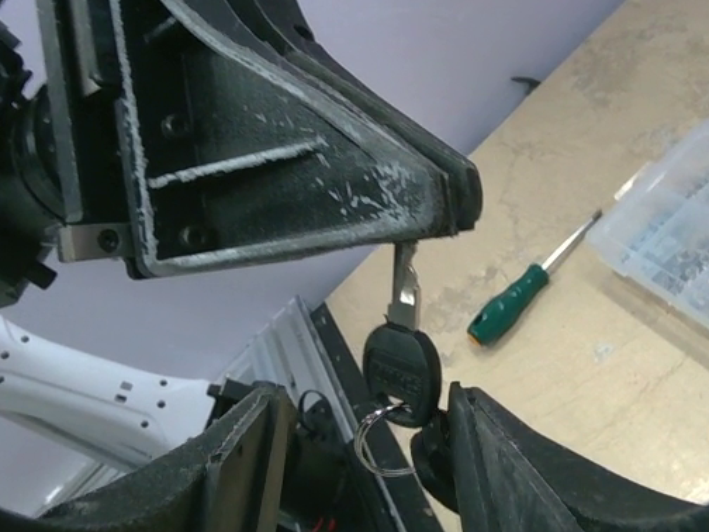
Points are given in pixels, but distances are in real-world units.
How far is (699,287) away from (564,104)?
33.5cm

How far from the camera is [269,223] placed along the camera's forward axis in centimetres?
15.0

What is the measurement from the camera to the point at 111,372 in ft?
1.53

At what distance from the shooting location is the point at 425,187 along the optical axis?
0.395 ft

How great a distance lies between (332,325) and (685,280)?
411 mm

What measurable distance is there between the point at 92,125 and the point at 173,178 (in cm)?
3.2

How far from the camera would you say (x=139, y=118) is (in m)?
0.16

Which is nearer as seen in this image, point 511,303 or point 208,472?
point 208,472

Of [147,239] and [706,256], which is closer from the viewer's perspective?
[147,239]

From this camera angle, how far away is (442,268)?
2.104 ft

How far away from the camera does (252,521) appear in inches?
4.12

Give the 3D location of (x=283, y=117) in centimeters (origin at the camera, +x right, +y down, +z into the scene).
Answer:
(-1.6, -3.4, 14.3)

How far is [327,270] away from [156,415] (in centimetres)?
36.2

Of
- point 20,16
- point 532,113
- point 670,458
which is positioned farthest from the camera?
point 532,113

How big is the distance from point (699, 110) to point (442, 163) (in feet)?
1.65

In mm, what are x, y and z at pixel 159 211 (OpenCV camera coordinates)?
(-50, -14, 158)

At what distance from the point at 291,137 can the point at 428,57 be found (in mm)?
604

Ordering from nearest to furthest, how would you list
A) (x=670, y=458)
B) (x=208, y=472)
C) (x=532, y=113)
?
(x=208, y=472) < (x=670, y=458) < (x=532, y=113)

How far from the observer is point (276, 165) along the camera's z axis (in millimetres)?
146

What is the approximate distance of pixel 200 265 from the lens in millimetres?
155

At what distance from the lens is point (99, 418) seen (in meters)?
0.45

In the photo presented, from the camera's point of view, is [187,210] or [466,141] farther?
[466,141]

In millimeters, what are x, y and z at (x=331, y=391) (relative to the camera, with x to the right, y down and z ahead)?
(-24, 132, 640)
